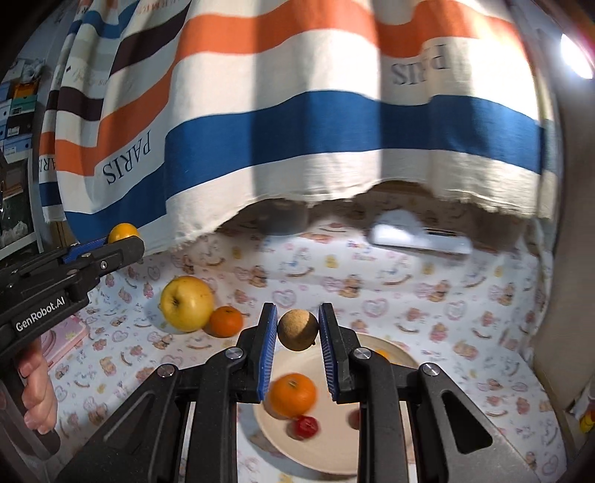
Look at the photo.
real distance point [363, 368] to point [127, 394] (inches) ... 12
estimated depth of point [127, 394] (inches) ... 7
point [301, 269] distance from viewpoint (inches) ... 12
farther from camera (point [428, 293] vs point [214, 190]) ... point [428, 293]
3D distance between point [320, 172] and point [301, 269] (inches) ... 6
